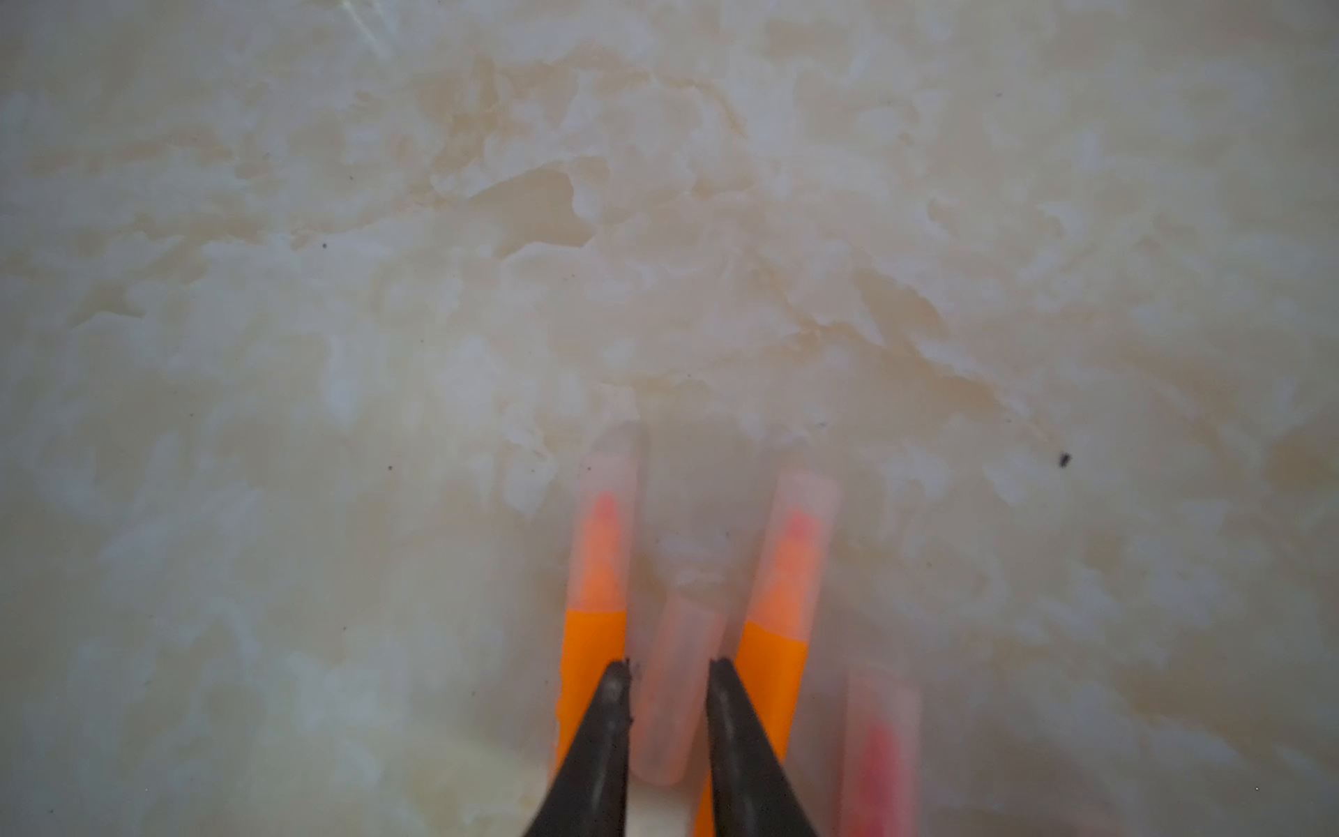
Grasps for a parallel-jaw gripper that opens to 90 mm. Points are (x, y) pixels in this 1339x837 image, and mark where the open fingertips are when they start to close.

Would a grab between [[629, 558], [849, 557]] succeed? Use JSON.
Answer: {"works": false, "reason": "finger_hits_object"}

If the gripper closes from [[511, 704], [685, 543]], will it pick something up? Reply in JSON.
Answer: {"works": false, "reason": "slips"}

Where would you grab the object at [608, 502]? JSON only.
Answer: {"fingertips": [[499, 598], [711, 591]]}

